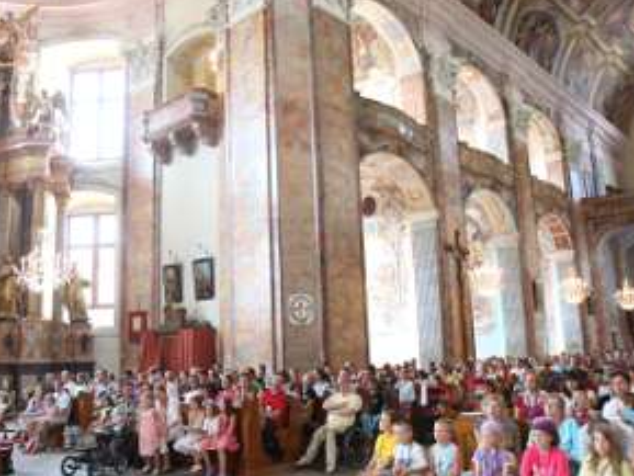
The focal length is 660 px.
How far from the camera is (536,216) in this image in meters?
20.6

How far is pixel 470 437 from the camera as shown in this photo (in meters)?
5.60

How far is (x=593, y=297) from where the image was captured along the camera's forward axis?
2289cm

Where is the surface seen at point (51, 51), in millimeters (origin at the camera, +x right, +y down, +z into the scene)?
(-7181, -5028, 17135)

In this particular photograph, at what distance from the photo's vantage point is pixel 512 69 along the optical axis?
2054 centimetres

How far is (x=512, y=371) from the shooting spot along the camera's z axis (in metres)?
12.0

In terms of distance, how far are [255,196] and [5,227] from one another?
6758 millimetres

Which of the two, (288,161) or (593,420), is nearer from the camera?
(593,420)

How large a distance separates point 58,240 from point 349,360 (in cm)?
834

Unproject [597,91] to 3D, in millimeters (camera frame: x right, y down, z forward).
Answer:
(10836, -5726, 26546)

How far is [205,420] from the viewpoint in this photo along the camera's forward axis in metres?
7.76

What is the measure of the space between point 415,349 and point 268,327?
21.7ft

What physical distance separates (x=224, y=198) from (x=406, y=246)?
6.22m

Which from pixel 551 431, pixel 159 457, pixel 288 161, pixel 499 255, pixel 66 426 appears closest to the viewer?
pixel 551 431

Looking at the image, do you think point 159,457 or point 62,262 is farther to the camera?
point 62,262

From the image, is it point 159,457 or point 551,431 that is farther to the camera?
point 159,457

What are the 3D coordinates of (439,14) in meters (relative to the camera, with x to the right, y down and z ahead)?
(3.14, -5.82, 17.36)

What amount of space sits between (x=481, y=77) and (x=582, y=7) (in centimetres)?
721

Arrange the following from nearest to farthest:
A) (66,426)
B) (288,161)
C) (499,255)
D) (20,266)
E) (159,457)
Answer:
(159,457) < (66,426) < (288,161) < (20,266) < (499,255)

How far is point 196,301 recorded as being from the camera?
44.0 feet

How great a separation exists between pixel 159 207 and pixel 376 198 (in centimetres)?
555

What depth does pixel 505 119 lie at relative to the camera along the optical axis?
19872 millimetres

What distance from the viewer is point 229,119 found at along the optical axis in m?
12.9
